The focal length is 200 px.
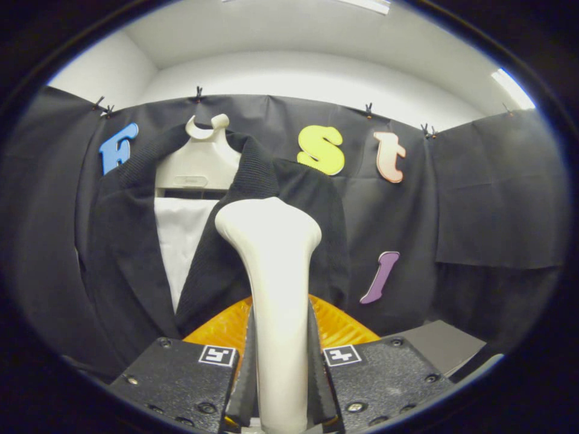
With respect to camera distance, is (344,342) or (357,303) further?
(357,303)

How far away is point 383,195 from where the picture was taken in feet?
2.47

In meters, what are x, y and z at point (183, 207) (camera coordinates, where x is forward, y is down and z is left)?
(0.219, -0.015, 0.131)

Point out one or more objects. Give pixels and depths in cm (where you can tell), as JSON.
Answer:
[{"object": "white panel", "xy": [180, 235], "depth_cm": 21.4}, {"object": "black cloth wall", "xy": [497, 193]}, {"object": "dark knitted jacket", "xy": [134, 254], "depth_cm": 18.3}, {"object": "cream plastic hanger", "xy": [200, 160]}, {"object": "smooth white plastic garment steamer", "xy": [275, 290], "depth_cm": 11.3}]

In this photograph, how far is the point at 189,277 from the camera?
18.8 centimetres

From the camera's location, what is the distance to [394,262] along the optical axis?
80.4 cm

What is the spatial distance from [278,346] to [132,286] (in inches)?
8.08

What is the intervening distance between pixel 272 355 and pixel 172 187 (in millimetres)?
253

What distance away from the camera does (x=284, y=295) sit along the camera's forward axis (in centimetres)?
11.1

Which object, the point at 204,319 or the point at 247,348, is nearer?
the point at 247,348

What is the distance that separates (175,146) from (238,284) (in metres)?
0.24

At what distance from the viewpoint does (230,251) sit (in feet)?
0.67

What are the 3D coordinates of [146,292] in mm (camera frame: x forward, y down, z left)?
(177, 103, 174)

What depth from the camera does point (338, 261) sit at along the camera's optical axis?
9.60 inches

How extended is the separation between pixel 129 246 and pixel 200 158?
16.7 centimetres

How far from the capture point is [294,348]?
3.44 inches

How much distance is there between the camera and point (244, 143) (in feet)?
0.84

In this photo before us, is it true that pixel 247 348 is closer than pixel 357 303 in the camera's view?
Yes
